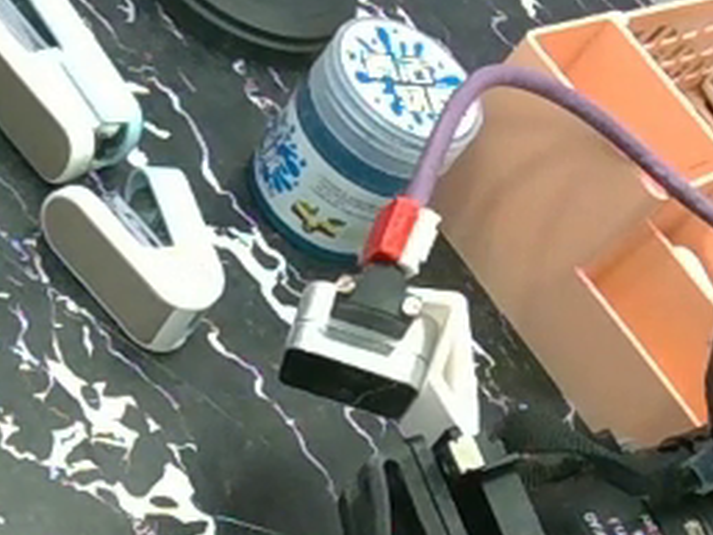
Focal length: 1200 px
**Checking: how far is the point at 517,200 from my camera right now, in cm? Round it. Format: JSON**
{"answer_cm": 51}

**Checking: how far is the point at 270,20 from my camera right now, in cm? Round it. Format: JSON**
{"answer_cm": 54}

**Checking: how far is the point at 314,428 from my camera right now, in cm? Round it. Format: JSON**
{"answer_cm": 43}

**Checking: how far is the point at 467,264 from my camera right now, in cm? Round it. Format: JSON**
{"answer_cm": 53}

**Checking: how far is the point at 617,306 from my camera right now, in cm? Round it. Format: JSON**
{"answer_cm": 51}

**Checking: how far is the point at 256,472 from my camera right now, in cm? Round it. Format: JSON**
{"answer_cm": 41}

